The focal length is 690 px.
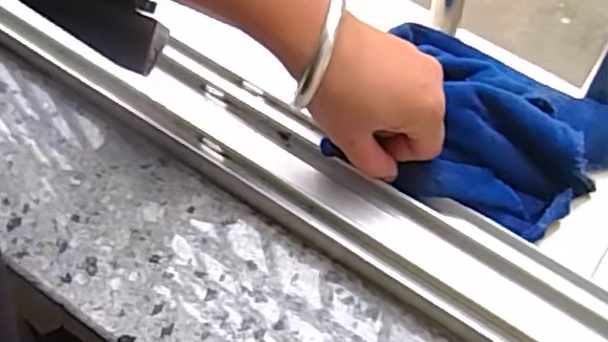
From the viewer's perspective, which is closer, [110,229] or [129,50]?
[129,50]

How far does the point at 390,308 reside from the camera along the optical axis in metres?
0.381

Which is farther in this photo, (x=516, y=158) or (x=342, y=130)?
(x=516, y=158)

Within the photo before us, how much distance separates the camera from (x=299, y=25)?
13.29 inches

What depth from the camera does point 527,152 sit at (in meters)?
0.413

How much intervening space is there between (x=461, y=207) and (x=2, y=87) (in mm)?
311

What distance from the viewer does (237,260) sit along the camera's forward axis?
0.402m

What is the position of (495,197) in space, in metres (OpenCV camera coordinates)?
(0.113, 0.016, 0.399)

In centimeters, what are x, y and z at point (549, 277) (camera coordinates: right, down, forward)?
(14.1, 6.1, 38.4)

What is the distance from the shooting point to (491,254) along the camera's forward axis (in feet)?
1.302

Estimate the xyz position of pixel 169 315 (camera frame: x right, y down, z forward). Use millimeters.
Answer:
(-75, 81, 387)

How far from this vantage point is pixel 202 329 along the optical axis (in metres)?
0.382

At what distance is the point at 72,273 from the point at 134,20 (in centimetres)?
15.3

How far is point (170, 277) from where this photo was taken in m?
0.398

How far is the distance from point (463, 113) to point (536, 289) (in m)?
0.111

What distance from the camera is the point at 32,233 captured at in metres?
0.417

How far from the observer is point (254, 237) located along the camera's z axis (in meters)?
0.408

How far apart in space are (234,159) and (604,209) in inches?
9.27

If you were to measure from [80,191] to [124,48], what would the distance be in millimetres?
114

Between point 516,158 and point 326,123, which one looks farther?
point 516,158

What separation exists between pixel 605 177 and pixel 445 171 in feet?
0.382
